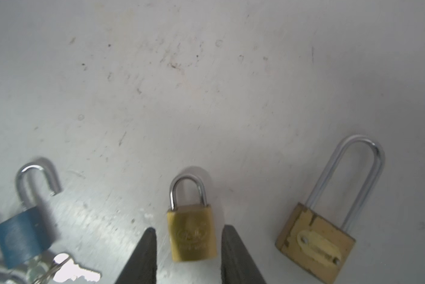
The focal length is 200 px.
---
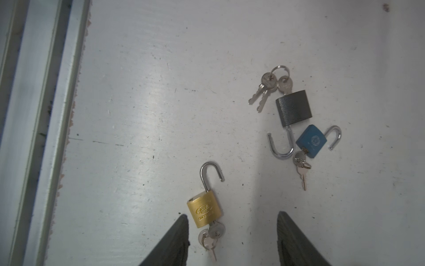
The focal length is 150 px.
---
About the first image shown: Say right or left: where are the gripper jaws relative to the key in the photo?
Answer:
right
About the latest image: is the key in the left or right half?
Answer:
right
